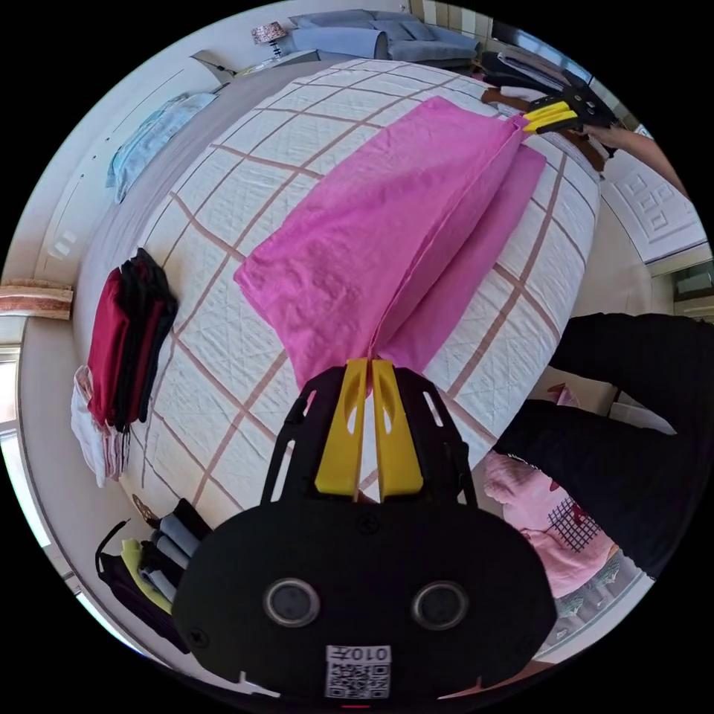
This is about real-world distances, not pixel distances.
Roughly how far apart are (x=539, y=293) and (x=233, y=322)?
53.2 centimetres

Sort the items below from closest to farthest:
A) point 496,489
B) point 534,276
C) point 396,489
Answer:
point 396,489, point 534,276, point 496,489

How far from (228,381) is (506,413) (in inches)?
18.75

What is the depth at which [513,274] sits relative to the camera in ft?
0.859

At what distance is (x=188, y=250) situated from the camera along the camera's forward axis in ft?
1.116

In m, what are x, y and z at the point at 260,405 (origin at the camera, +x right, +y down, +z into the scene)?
(-0.167, 0.069, 0.320)

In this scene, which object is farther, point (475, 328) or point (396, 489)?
point (475, 328)

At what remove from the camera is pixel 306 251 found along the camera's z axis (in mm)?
283

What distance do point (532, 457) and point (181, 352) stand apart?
0.866m

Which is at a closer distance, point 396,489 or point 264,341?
point 396,489

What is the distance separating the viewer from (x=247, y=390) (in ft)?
1.062

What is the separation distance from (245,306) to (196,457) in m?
0.363

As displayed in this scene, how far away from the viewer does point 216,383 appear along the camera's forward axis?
0.334 metres

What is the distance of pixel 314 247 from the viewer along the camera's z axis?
281 mm

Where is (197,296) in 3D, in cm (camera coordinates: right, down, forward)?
(-33.7, -14.0, 33.6)

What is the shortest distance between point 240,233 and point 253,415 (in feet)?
1.138

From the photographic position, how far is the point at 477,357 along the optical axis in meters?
0.278

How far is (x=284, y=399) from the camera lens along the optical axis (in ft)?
1.028

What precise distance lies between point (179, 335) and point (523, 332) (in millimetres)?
651

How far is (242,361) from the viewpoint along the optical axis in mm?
324

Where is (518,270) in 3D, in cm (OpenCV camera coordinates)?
(25.9, -15.3, 26.0)

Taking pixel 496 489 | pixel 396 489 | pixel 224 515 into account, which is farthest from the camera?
pixel 496 489

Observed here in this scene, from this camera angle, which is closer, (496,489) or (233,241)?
(233,241)
